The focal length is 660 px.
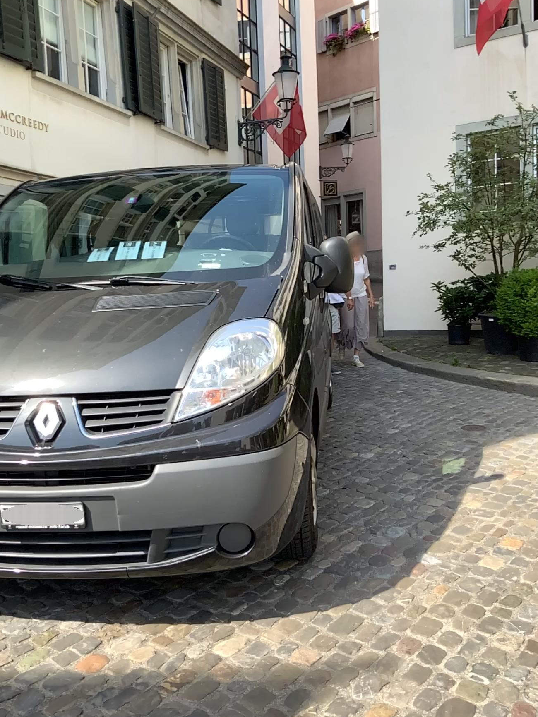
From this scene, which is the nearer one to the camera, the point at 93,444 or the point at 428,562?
the point at 93,444

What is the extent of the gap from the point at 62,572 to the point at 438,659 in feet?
4.49

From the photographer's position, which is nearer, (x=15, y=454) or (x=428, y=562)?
(x=15, y=454)

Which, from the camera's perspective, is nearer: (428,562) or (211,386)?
(211,386)

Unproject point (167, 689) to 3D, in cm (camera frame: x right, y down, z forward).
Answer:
(-32, 104, 210)

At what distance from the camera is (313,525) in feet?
9.93

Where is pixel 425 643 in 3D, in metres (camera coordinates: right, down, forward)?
(0.54, 0.98, 2.31)

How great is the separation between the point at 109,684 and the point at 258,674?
0.48m

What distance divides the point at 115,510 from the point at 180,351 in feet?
2.34

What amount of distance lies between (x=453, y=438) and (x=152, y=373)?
9.34 feet

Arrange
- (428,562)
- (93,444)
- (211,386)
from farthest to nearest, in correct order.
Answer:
(428,562) > (211,386) > (93,444)

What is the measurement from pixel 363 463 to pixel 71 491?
90.9 inches

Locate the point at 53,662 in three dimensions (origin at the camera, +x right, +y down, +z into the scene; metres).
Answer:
(-0.74, 1.05, 2.29)

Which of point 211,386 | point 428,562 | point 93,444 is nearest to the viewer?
point 93,444

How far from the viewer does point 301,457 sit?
8.24 ft

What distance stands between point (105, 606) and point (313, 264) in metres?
1.77

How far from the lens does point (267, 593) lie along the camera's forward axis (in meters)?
2.69

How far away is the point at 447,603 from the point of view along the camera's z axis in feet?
8.44

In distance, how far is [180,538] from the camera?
239cm

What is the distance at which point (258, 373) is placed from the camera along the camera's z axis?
263cm

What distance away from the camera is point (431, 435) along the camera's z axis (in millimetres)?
4848

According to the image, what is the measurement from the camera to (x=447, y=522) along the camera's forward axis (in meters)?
3.34

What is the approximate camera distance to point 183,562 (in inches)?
96.6
